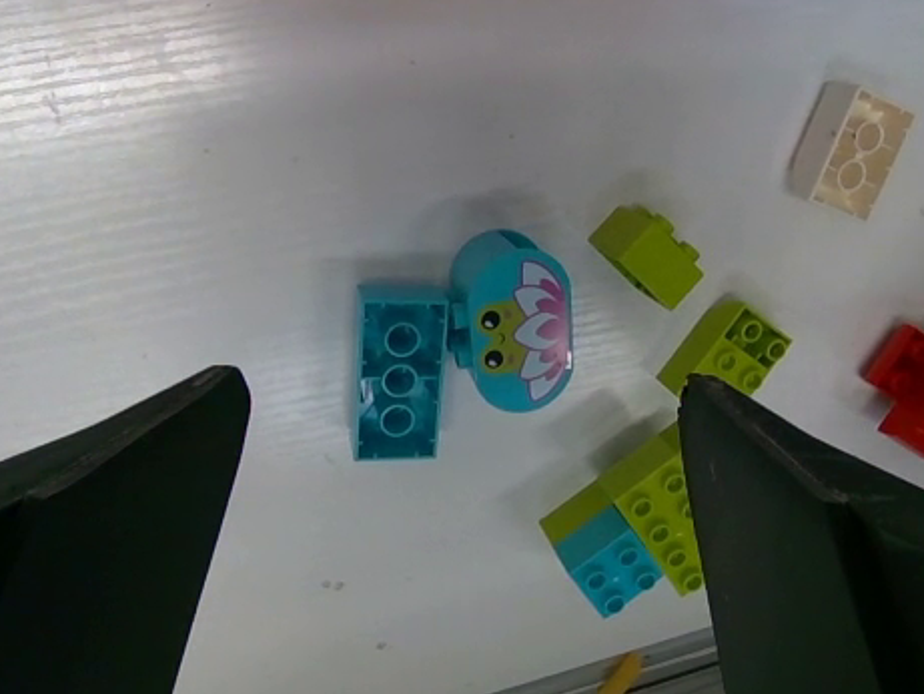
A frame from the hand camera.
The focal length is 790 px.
Would the right arm have the shorter reach to the beige brick at (852, 149), if arms stood at the photo's left and right edges?

yes

Putting the beige brick at (852, 149) into the spot the teal brick at (399, 374) currently occupies means moving it which way in the image, right or left?

left

